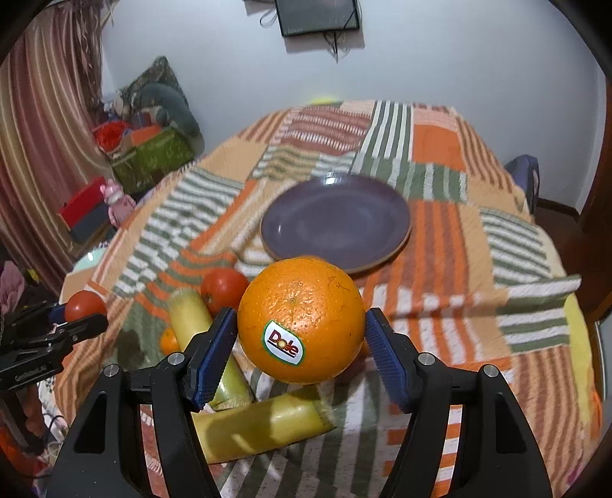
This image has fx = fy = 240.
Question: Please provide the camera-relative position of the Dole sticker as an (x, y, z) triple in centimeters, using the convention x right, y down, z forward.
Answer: (-0.5, 3.8, 9.2)

